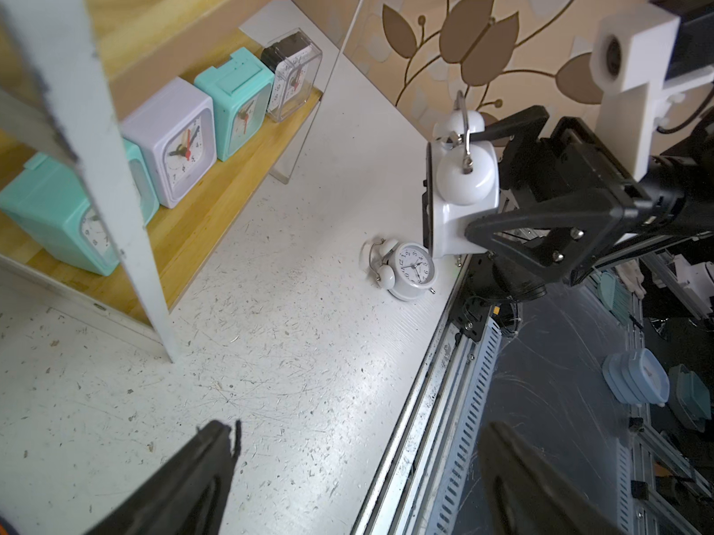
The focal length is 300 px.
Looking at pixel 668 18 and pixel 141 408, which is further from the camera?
pixel 141 408

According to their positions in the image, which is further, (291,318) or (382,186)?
(382,186)

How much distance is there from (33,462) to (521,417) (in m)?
0.62

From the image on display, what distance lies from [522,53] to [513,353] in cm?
54.5

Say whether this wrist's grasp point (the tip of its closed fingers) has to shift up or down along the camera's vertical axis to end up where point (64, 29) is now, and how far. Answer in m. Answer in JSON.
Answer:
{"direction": "up", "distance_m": 0.083}

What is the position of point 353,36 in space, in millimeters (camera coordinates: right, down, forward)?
(-8, -519, 715)

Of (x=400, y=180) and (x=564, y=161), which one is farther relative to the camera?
(x=400, y=180)

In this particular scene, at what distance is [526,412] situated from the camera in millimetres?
525

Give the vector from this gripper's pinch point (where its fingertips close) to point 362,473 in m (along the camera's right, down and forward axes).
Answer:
(0.006, 0.189, 0.275)

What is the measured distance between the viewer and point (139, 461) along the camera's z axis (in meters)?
0.28

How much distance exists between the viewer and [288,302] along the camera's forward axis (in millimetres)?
406

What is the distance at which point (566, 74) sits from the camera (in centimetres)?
56.6

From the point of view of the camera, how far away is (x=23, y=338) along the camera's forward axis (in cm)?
27.9

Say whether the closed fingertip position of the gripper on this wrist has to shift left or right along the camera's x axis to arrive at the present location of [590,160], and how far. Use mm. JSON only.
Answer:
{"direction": "right", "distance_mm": 152}

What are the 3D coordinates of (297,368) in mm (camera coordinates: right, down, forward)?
(-76, 120, 381)

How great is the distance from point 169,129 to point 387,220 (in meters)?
0.40

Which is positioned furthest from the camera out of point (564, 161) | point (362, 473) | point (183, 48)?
point (362, 473)

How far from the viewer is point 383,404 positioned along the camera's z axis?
41.6cm

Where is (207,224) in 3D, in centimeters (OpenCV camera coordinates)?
(-11.6, -3.2, 23.3)

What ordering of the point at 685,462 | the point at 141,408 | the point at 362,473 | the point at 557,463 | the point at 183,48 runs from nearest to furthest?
the point at 183,48, the point at 141,408, the point at 362,473, the point at 557,463, the point at 685,462

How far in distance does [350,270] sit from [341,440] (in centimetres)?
22.0

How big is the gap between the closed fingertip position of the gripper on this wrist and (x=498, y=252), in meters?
0.17

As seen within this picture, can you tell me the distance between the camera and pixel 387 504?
368 mm

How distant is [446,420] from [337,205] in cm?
35.9

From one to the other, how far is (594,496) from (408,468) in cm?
39.5

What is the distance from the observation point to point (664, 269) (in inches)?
40.52

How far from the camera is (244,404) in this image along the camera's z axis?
340 millimetres
